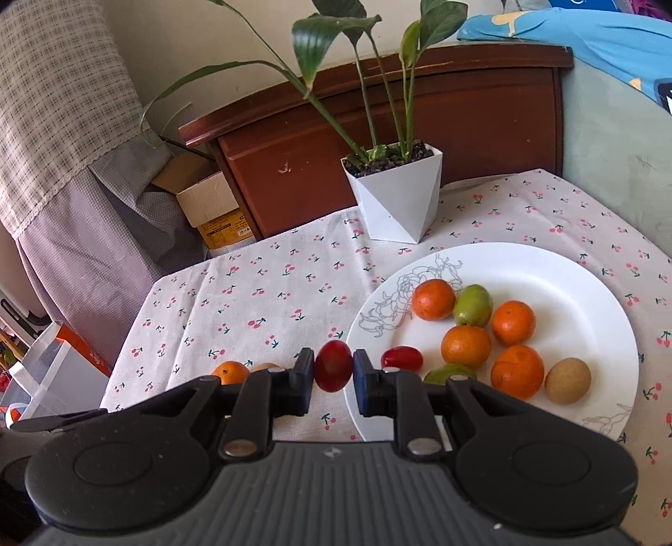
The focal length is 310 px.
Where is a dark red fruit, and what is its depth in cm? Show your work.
Position in the image: (333, 366)
Edge pixels: (332, 392), (335, 340)
Apparent size = √((335 - 332)² + (392 - 340)²) = 52 px
Real size ≈ 2.3 cm
Depth = focal length × real size / apparent size = 310 × 2.3 / 52 = 13.7 cm
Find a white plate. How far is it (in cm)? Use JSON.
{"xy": [588, 290], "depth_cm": 17.1}
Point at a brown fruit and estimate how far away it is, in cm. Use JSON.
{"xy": [567, 380], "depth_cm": 12.5}
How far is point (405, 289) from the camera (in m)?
0.24
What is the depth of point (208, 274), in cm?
37.0
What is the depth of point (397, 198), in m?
0.27
